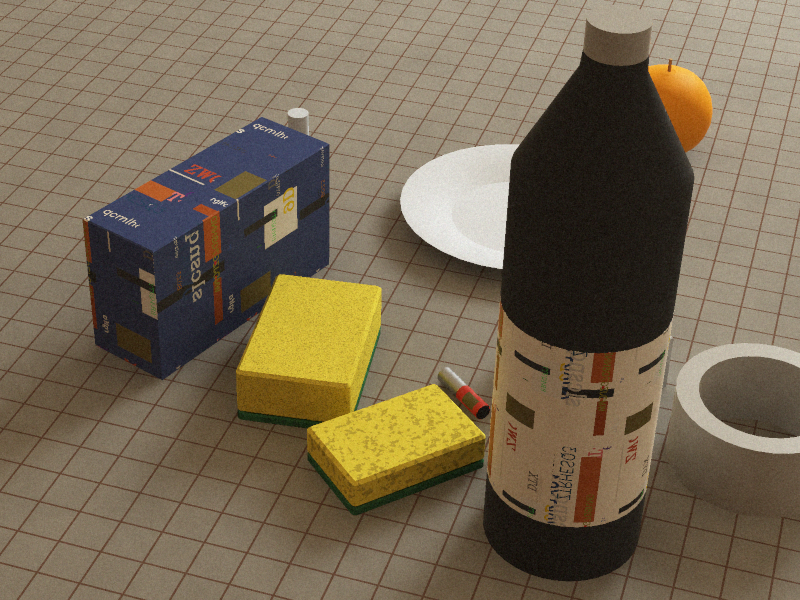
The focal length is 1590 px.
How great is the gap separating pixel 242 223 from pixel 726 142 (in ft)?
1.475

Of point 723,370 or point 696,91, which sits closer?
point 723,370

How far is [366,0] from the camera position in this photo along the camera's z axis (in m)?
1.464

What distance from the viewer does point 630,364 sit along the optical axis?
78.3cm

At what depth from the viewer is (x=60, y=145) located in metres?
1.232

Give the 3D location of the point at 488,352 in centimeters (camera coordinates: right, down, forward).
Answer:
(5.7, 3.4, 103.0)

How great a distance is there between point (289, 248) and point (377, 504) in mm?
224

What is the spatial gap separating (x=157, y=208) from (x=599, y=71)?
355 millimetres

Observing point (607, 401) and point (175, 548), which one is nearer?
point (607, 401)

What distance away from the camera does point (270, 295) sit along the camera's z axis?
39.79 inches

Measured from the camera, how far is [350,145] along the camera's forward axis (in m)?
1.245

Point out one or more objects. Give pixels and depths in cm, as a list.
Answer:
- battery (463, 393): 98.0 cm
- bottle (586, 311): 76.0 cm

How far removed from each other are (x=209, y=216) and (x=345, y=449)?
173mm

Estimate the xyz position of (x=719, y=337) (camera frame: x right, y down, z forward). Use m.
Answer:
(0.211, 0.025, 1.050)

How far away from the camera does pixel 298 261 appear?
3.522 ft

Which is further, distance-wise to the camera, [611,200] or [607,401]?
[607,401]

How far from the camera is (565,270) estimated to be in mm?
751

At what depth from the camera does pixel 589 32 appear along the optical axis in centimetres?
71.8
